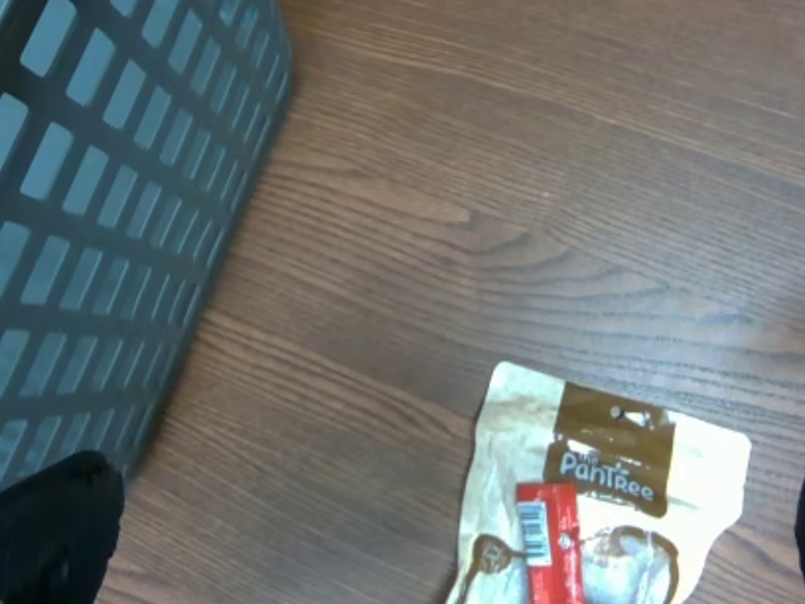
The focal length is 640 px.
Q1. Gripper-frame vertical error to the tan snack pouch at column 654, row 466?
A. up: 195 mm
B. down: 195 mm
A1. B

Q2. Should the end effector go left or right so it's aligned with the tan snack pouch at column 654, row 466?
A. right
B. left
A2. A

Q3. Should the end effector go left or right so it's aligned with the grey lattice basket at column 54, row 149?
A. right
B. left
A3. B

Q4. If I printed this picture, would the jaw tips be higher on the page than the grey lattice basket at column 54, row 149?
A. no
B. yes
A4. A

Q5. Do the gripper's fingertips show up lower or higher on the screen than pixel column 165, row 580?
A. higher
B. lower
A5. A

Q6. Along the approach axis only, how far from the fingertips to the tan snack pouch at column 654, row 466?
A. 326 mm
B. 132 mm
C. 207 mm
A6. C

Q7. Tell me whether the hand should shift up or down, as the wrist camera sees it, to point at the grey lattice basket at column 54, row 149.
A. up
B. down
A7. A

